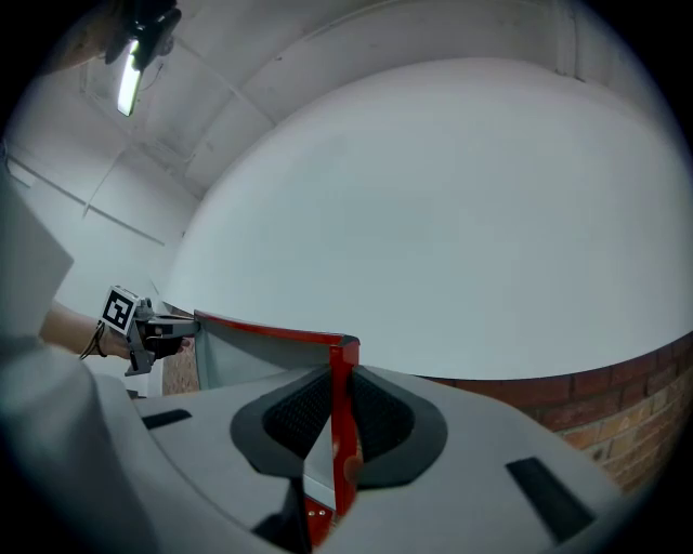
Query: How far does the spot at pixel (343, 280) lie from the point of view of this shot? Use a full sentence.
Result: The spot at pixel (343, 280) lies at roughly 235 millimeters from the camera.
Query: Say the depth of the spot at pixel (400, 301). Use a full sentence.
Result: The z-distance from the camera to the spot at pixel (400, 301) is 189 millimeters.
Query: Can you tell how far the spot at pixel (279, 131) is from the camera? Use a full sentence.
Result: As far as I can tell, the spot at pixel (279, 131) is 872 millimeters from the camera.
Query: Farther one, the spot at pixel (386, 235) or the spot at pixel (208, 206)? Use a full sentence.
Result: Of the pair the spot at pixel (386, 235) and the spot at pixel (208, 206), the one farther out is the spot at pixel (208, 206).
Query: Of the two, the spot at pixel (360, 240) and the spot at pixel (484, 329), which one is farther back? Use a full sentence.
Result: Between the spot at pixel (360, 240) and the spot at pixel (484, 329), the one lying at greater depth is the spot at pixel (360, 240).
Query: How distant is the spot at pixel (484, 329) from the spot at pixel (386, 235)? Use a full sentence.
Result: Measured in 3D, the distance from the spot at pixel (386, 235) to the spot at pixel (484, 329) is 170 millimeters.
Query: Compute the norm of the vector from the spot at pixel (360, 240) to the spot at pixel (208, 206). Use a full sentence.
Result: The vector from the spot at pixel (360, 240) to the spot at pixel (208, 206) has a length of 1709 millimeters.
